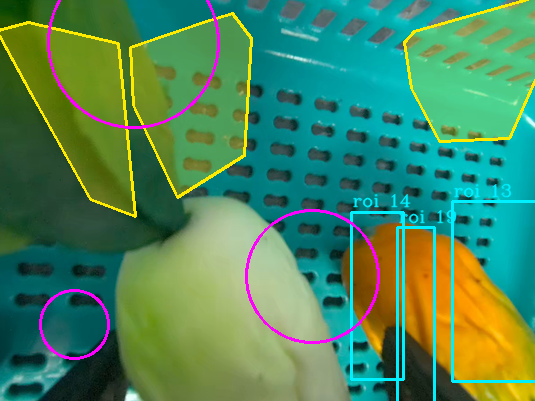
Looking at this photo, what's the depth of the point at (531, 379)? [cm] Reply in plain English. 9.9 cm from the camera.
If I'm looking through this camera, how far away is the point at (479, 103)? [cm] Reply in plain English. Somewhere near 13.7 cm.
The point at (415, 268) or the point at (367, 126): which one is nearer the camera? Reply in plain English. The point at (415, 268), it seems.
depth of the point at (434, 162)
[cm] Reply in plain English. About 13.6 cm from the camera.
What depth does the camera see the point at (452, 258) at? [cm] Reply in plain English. Around 10.0 cm.
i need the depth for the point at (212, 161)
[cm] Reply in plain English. I'd say 10.4 cm.
